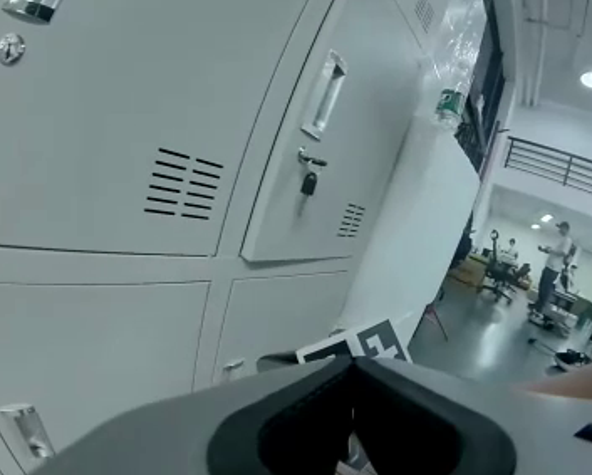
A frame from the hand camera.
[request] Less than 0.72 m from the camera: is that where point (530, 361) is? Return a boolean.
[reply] False
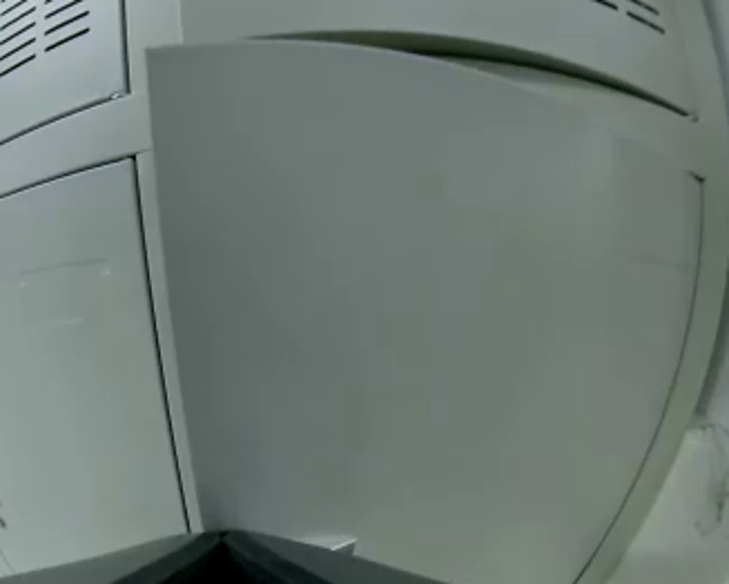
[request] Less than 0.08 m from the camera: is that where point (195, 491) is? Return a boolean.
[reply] False
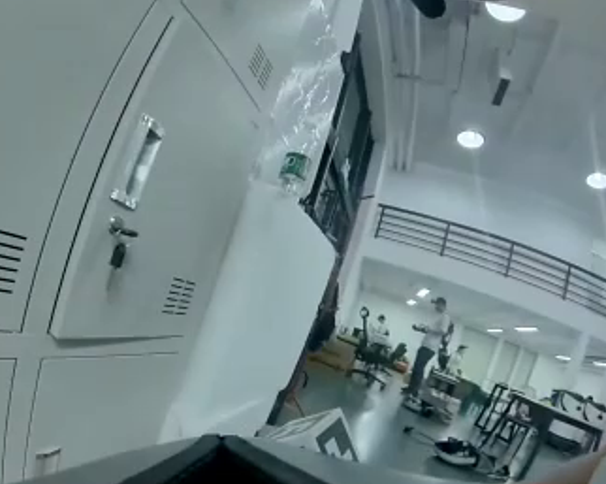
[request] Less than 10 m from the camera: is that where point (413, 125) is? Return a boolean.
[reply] True
